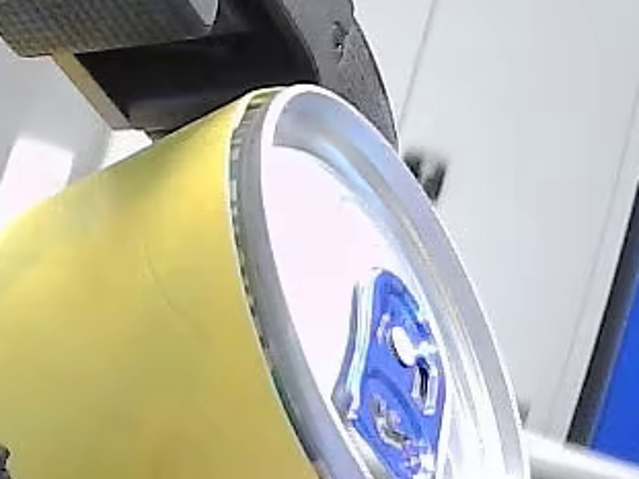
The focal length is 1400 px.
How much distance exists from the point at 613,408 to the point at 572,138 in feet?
1.709

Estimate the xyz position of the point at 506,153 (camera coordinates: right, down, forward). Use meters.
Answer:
(0.352, -0.159, 2.576)

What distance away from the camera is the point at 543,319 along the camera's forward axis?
2.579 meters

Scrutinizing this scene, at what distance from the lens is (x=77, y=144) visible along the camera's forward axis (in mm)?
2594

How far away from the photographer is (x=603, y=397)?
259.7 centimetres

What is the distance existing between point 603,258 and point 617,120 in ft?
0.886

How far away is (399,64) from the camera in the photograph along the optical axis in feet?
8.285

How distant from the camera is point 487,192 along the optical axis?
2562 millimetres

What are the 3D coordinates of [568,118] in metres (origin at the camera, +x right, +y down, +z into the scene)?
(0.481, -0.229, 2.618)

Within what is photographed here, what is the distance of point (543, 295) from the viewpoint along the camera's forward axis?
8.470 ft

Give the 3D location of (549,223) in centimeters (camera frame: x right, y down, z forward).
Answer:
(43.7, -3.0, 259.4)

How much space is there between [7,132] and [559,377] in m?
1.138

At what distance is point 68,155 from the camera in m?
2.585

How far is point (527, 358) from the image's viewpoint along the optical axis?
2.563 metres

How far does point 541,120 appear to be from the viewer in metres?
2.600
